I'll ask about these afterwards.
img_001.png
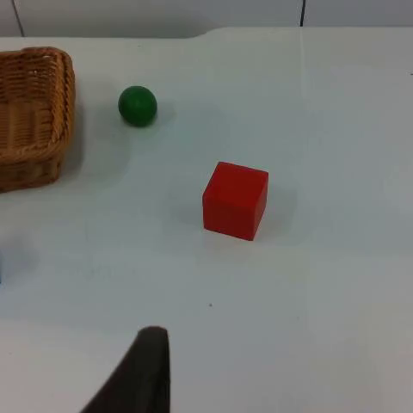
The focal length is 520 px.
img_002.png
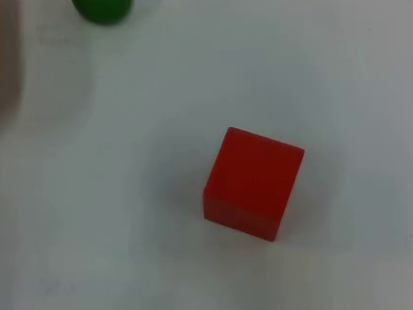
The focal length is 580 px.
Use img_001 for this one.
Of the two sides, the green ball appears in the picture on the left.
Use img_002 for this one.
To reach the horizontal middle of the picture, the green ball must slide right.
